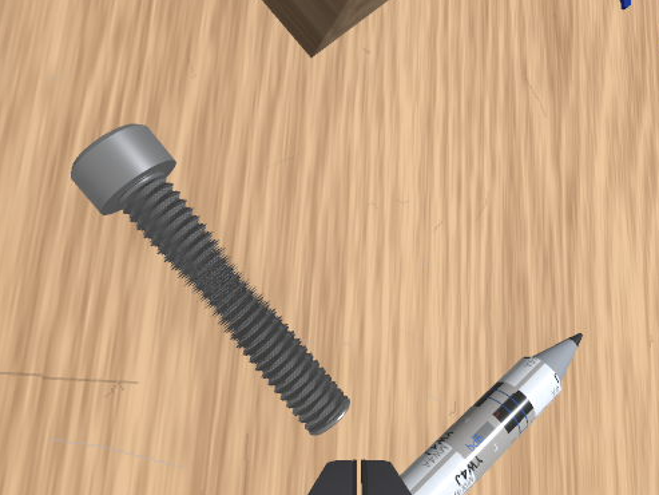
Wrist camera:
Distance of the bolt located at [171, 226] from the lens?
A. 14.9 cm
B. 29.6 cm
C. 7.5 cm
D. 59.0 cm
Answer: A.
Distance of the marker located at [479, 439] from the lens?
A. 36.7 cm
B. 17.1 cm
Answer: B.
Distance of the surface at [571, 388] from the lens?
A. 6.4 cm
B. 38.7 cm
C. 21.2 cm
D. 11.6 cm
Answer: C.
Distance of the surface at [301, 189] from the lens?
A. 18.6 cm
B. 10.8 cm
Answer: A.
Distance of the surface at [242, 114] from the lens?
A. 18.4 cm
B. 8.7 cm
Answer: A.
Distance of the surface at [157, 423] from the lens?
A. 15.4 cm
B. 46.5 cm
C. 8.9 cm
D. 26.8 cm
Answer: A.
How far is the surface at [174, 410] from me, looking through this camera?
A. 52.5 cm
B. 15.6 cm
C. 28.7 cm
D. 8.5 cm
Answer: B.
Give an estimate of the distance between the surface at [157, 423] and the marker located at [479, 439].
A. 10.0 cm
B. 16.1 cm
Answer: A.
